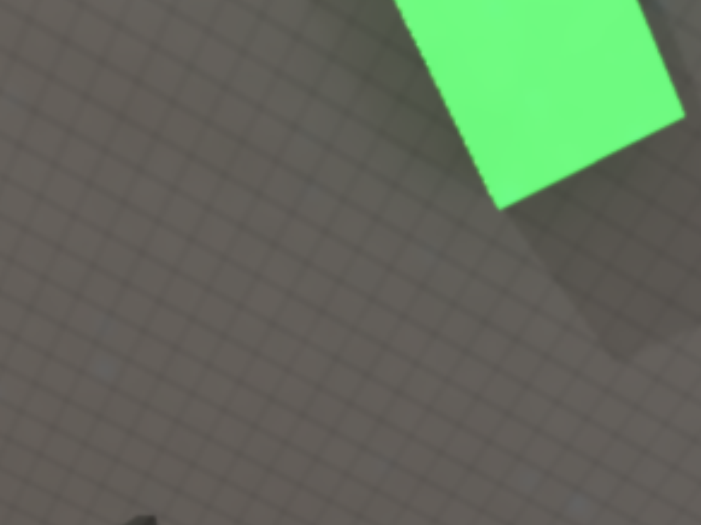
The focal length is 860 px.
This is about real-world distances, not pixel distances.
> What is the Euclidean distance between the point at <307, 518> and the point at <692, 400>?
Approximately 119 mm.
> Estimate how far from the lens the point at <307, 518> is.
Approximately 258 mm.
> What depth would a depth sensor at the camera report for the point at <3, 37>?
Approximately 229 mm.
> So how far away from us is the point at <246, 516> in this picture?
Approximately 259 mm.
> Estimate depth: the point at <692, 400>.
Approximately 241 mm.
